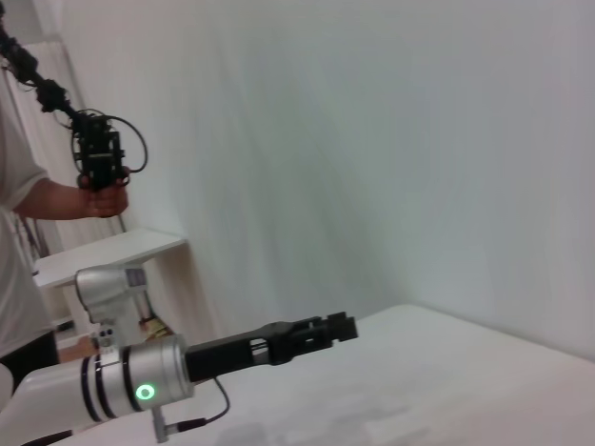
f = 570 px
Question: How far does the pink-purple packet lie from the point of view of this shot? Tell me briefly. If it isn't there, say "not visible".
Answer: not visible

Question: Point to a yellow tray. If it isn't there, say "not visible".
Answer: not visible

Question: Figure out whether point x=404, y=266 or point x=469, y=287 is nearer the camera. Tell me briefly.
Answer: Point x=469, y=287 is the nearer one.

